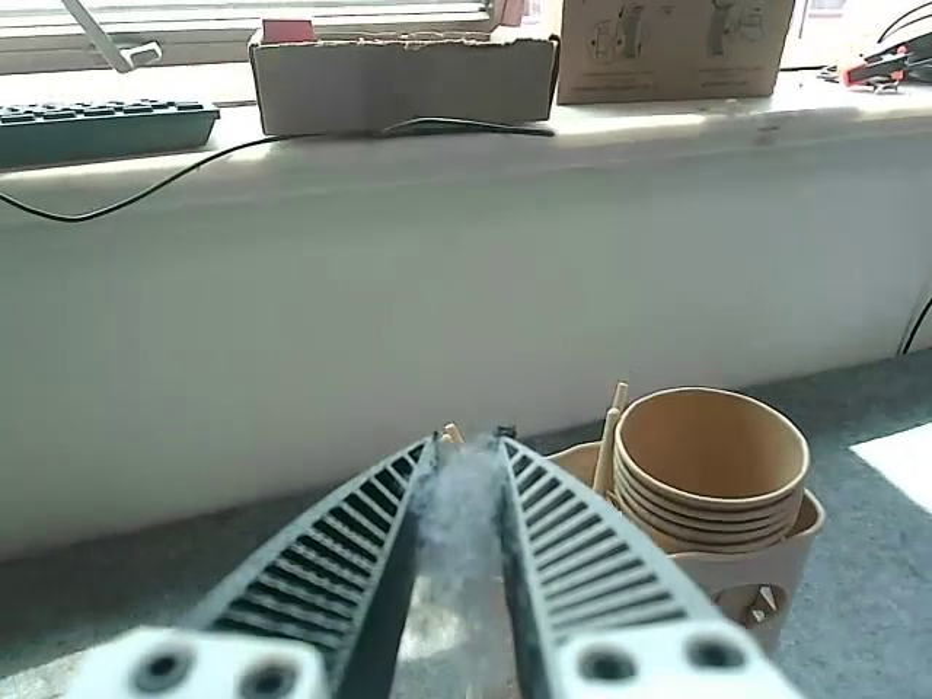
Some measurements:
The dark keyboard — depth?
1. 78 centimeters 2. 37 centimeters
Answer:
2
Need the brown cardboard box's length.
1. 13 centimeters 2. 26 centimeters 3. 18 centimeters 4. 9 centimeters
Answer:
3
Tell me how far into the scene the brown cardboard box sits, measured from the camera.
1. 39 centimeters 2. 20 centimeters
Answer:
1
